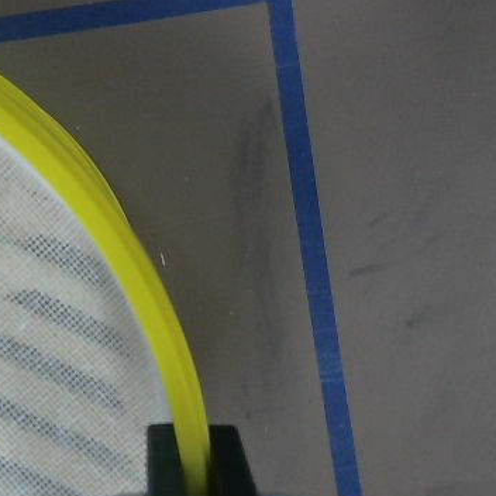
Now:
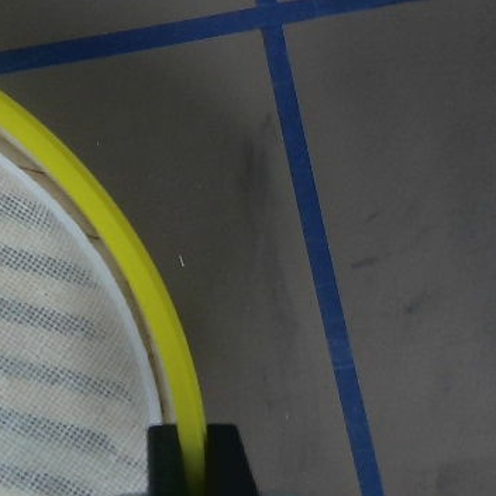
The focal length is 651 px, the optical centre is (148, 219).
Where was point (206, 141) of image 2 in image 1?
[197, 129]
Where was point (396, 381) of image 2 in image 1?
[389, 398]
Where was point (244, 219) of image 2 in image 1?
[234, 216]
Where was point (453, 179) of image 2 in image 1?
[473, 182]
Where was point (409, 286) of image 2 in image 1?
[412, 298]
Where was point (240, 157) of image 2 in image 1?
[234, 147]
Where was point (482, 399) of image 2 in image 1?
[482, 422]
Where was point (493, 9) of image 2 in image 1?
out of view
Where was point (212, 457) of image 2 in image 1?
on the gripper
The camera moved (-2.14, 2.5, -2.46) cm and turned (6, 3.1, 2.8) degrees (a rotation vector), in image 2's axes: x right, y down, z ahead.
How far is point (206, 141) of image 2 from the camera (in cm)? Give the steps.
Same point in image 1: (197, 129)
Lens distortion: small
Without the rotation = (197, 129) rotated by (-6, -3.1, -2.8) degrees = (159, 196)
Disparity in y = 196 - 141 = 55 px
Pixels from centre = 196 - 219 = -23 px
Depth = (focal length · move down - pixels from centre · move ahead) / disparity = (651 · 2.5 - (-23) · (-2.46)) / 55 = (1627.5 - 56.58) / 55 = 1570.92 / 55 = 28.6 cm
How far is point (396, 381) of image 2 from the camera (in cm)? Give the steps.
Same point in image 1: (389, 398)
Lens distortion: small
Without the rotation = (389, 398) rotated by (-6, -3.1, -2.8) degrees = (367, 458)
Disparity in y = 458 - 381 = 77 px
Pixels from centre = 458 - 219 = 239 px
Depth = (focal length · move down - pixels from centre · move ahead) / disparity = (651 · 2.5 - 239 · (-2.46)) / 77 = (1627.5 - (-587.94)) / 77 = 2215.44 / 77 = 28.8 cm
